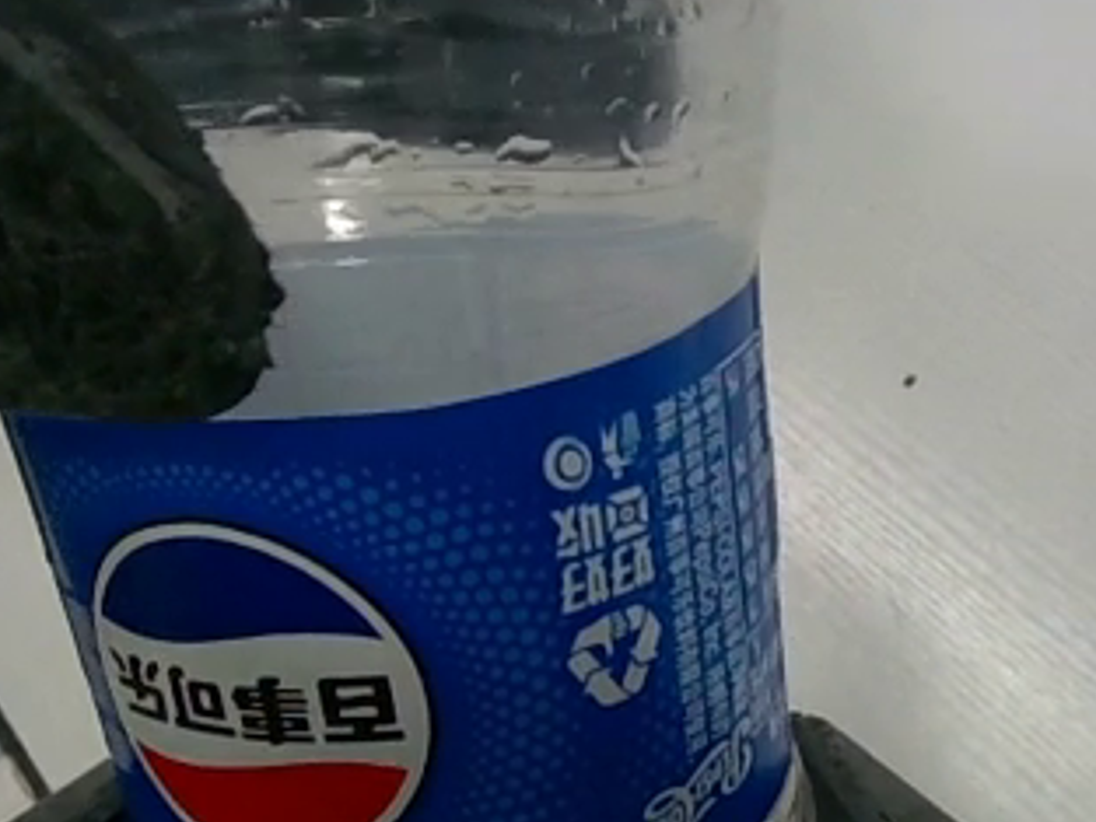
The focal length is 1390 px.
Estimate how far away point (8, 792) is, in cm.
45.2
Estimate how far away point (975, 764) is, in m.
0.341
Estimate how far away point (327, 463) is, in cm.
8.6
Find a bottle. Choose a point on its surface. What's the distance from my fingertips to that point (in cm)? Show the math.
Where the fingertips would meet: pixel (494, 752), depth ~ 14.9 cm
Bottle: pixel (421, 617), depth ~ 9.0 cm
Forward = object depth - fingertip depth = 9.0 - 14.9 = -5.9 cm
Right of the fingertips ~ -0.3 cm
Down from the fingertips ~ -1.6 cm
Total distance = sqrt(forward**2 + right**2 + down**2) = sqrt((-5.9)**2 + (-0.3)**2 + (-1.6)**2) = 6.1 cm
